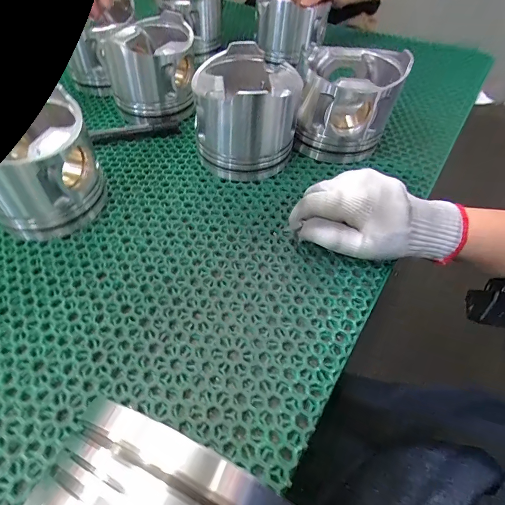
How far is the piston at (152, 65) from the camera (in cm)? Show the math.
Endpoints: (163, 11), (162, 118)
Real size ≈ 14.2 cm
Apparent size = sqrt((163 - 162)^2 + (118 - 11)^2) = 107 px
Focal length ≈ 340 px
Distance from the camera = focal length * real size / apparent size = 340 * 14.2 / 107 = 45.1 cm
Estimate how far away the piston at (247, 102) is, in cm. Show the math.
Endpoints: (247, 40), (247, 181)
Real size ≈ 15.4 cm
Apparent size = 181 - 40 = 141 px
Distance from the camera = focal length * real size / apparent size = 340 * 15.4 / 141 = 37.1 cm
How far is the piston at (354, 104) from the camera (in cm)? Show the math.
Endpoints: (297, 68), (411, 68)
Real size ≈ 13.3 cm
Apparent size = 411 - 297 = 114 px
Distance from the camera = focal length * real size / apparent size = 340 * 13.3 / 114 = 39.7 cm
